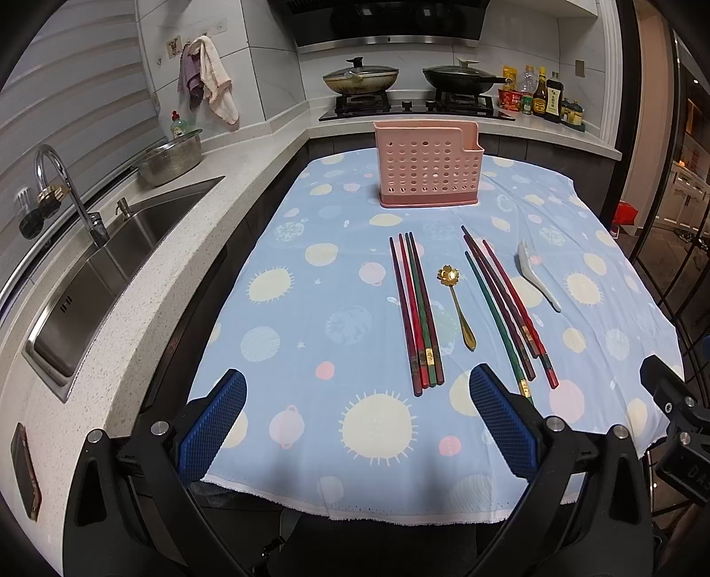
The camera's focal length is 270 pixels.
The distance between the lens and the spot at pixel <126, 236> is 56.2 cm.
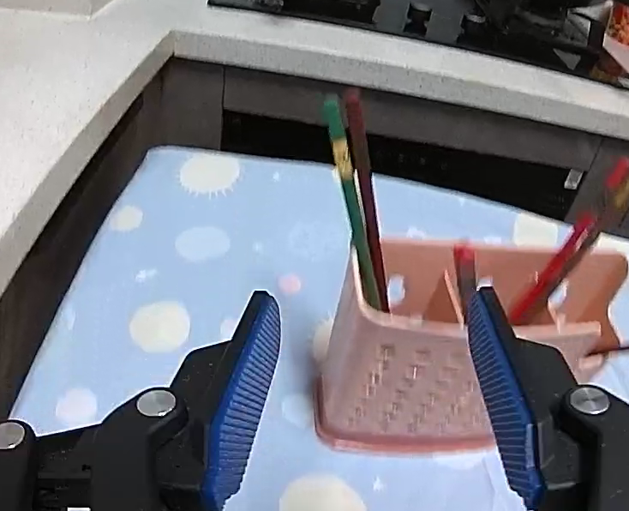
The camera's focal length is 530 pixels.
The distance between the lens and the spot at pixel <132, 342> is 37.4 cm.
